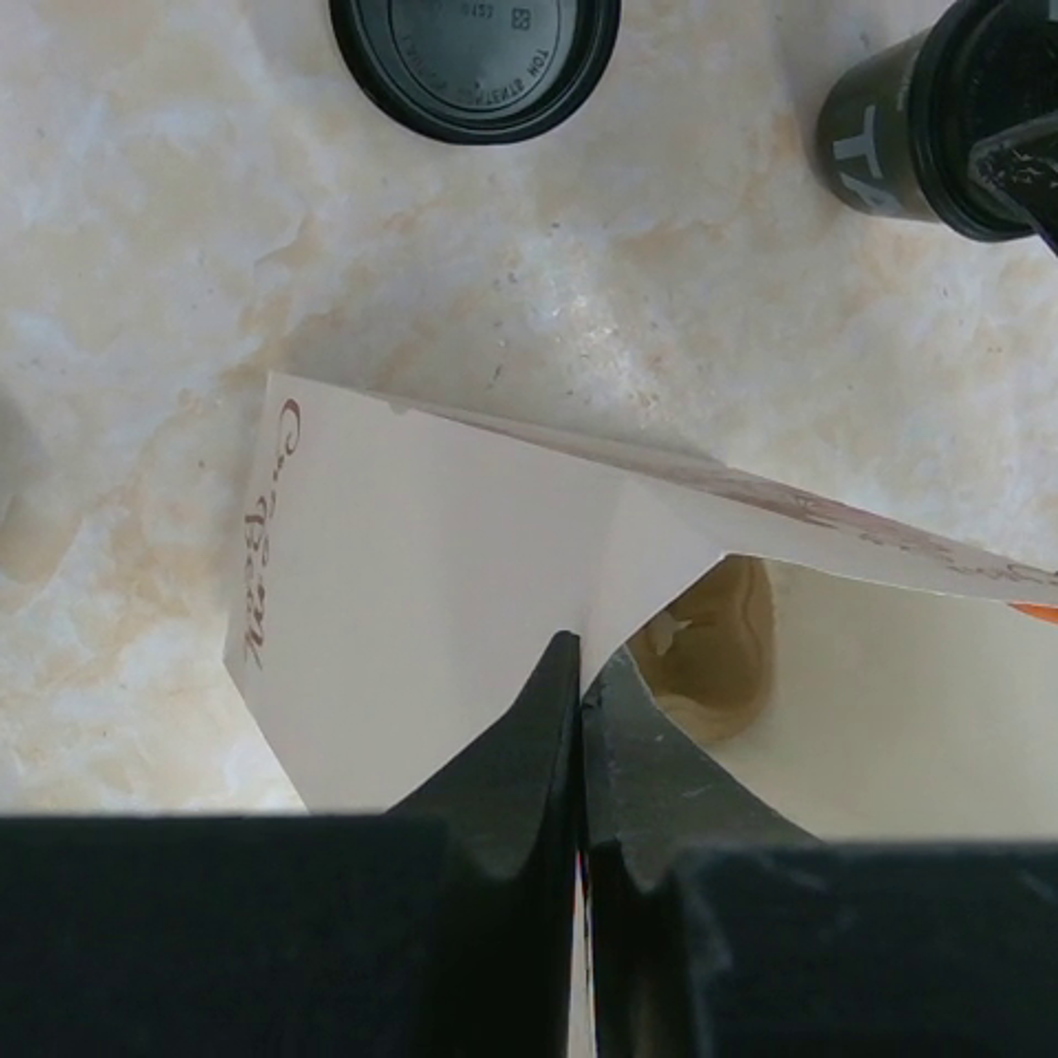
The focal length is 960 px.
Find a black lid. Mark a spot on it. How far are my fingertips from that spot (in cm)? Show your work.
Where the fingertips would meet: pixel (584, 653), depth ~ 14.9 cm
Black lid: pixel (481, 71), depth ~ 32.6 cm
Ahead = object depth - fingertip depth = 32.6 - 14.9 = 17.7 cm
Right of the fingertips ~ -3.5 cm
Down from the fingertips ~ -17.7 cm
Total distance = sqrt(ahead**2 + right**2 + down**2) = sqrt(17.7**2 + (-3.5)**2 + (-17.7)**2) = 25.3 cm
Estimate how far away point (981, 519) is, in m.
0.511
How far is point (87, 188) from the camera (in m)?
0.329
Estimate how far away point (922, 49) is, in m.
0.334
